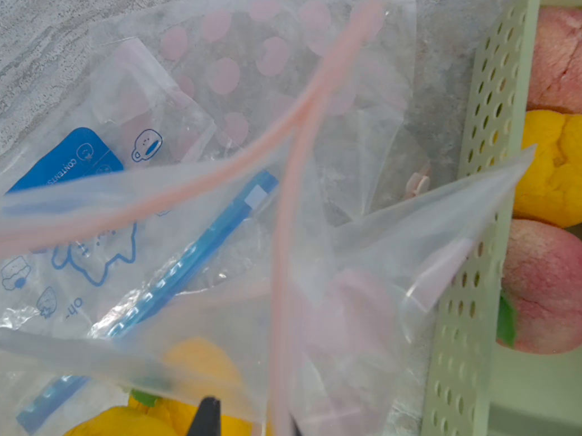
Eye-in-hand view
viewer distance to point (203, 72) (meters) = 0.283
point (373, 132) ↔ the pink zipper strip @ (280, 276) distance (meters) = 0.116
the pink zipper strip @ (280, 276) camera range (meters) = 0.259
range to point (167, 116) (meters) = 0.276
